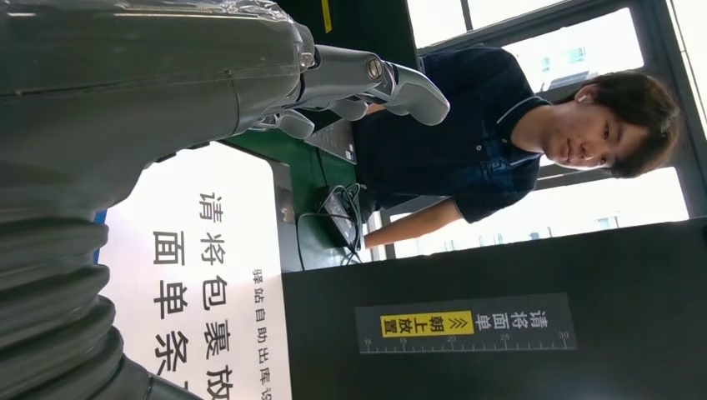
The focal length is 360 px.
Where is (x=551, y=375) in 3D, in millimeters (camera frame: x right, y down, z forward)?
(177, 155, 320)

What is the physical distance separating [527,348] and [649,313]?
0.337 feet

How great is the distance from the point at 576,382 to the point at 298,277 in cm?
29.9

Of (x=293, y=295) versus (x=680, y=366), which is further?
(x=293, y=295)

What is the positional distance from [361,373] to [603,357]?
0.756 ft

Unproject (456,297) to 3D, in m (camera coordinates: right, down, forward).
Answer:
(0.101, 0.095, 0.360)

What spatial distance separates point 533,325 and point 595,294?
0.060 metres

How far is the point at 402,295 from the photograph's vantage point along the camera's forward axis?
38.3cm

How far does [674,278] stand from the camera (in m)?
0.295

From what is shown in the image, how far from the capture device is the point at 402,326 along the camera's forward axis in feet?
1.244

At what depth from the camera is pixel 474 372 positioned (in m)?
0.346

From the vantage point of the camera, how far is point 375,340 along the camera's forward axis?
15.32 inches

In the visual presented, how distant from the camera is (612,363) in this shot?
0.304 meters

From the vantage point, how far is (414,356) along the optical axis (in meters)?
0.370

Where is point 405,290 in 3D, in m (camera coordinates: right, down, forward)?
(0.053, 0.093, 0.382)

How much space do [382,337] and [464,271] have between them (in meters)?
0.114

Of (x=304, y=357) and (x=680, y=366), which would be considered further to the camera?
(x=304, y=357)

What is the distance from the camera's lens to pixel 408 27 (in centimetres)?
46.1

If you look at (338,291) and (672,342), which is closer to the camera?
(672,342)

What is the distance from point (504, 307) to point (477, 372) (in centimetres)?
6.8

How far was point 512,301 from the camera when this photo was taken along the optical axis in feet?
1.113
